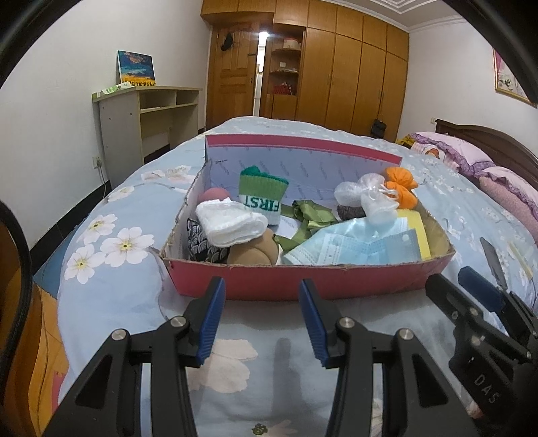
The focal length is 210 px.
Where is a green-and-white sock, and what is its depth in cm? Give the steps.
Pixel: (264, 194)
Edges: (238, 190), (281, 200)
Size in pixels = sqrt((281 - 238)^2 + (200 - 190)^2) = 44 px
Real size ≈ 4.8 cm
Depth = focal length * real size / size in pixels = 210 * 4.8 / 44 = 22.9 cm
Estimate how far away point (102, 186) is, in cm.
115.8
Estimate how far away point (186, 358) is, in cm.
6.2
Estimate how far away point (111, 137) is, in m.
1.016
